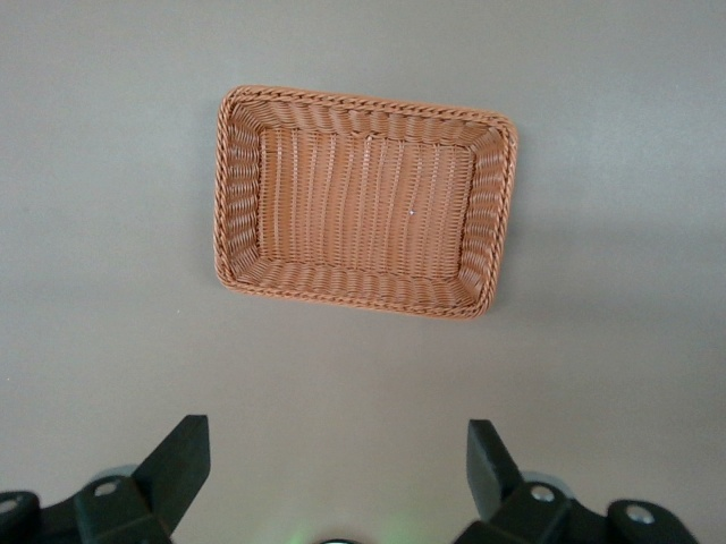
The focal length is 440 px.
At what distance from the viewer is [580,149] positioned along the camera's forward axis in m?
0.548

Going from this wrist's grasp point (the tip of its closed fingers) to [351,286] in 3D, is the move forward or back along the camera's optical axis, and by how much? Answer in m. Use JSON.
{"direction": "forward", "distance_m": 0.403}

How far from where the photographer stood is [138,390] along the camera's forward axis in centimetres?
65.1

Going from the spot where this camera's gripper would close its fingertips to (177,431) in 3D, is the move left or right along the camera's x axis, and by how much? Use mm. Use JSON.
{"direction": "left", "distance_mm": 49}

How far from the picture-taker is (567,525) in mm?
97

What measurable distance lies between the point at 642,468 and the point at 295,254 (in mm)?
591

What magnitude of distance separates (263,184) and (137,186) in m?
0.173

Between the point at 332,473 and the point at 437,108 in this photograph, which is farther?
the point at 332,473

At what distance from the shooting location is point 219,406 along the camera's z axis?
0.650m

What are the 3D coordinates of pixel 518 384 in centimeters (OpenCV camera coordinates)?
(21.6, 15.3, 62.0)

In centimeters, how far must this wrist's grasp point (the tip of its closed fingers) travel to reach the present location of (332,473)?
55.5

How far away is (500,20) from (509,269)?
0.999ft

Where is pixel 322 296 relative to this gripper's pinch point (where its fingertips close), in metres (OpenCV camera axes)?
(-0.044, -0.038, 0.383)

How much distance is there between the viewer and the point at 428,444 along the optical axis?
647mm

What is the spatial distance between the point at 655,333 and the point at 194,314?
638 mm

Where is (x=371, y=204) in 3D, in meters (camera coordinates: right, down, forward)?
(0.006, -0.094, 0.574)

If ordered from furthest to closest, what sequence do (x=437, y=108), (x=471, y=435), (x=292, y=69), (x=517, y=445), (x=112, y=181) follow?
(x=517, y=445)
(x=112, y=181)
(x=292, y=69)
(x=437, y=108)
(x=471, y=435)

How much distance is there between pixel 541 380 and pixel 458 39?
0.463 meters

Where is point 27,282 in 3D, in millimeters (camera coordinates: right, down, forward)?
(-484, 8, 623)

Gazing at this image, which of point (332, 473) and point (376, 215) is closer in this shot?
point (376, 215)

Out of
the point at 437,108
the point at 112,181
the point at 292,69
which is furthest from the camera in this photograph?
the point at 112,181

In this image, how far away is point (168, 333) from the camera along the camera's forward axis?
0.629m

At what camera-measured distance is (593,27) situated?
0.518m

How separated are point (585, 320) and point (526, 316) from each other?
0.263 feet

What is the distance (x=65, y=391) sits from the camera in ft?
2.157

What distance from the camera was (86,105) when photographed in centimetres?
56.5

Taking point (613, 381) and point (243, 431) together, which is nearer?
point (613, 381)
